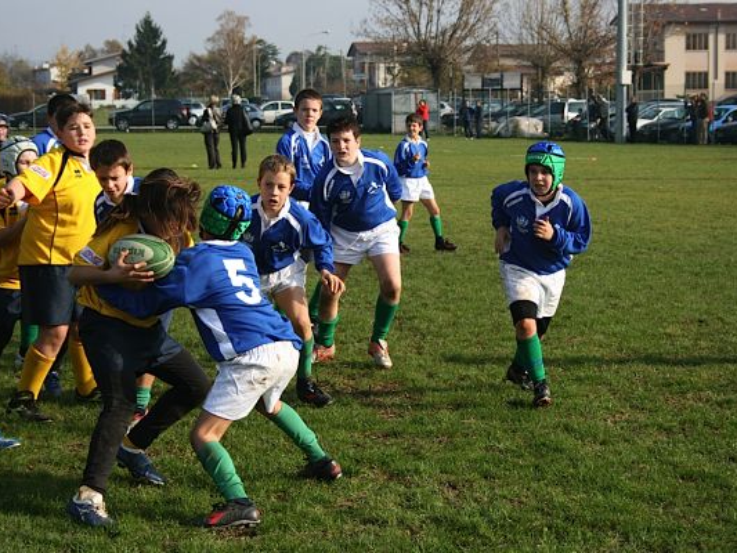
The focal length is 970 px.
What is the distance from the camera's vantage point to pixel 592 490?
4947mm

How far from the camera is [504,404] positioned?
253 inches

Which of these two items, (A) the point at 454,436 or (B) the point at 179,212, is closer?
(B) the point at 179,212

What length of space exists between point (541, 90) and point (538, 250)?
200 ft

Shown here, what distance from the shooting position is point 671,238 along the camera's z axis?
44.7 feet

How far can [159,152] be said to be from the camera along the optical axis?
33.7m

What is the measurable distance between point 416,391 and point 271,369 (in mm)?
2394

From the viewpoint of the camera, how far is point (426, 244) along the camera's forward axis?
13710mm

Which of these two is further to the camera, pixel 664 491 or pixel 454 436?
pixel 454 436

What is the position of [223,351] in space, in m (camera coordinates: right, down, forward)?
(-0.67, 0.35, 4.49)

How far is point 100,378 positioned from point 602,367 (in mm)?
4029

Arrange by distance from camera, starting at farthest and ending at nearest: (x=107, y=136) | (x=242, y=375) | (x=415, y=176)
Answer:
1. (x=107, y=136)
2. (x=415, y=176)
3. (x=242, y=375)

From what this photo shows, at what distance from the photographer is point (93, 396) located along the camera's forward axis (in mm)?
6618

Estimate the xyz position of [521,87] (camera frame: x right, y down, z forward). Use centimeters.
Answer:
(901, -1108, 5692)

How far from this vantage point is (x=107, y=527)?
4.52 meters

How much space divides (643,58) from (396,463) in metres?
66.5

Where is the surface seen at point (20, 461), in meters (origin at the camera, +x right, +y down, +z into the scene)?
(-1.97, 1.04, 5.45)

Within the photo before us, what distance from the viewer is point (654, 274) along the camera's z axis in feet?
36.0

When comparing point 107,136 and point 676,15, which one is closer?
point 107,136

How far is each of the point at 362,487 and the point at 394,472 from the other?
0.90ft

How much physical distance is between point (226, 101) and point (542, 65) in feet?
74.0

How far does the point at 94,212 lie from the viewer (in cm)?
560

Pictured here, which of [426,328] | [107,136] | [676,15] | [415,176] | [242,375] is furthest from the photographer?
[676,15]
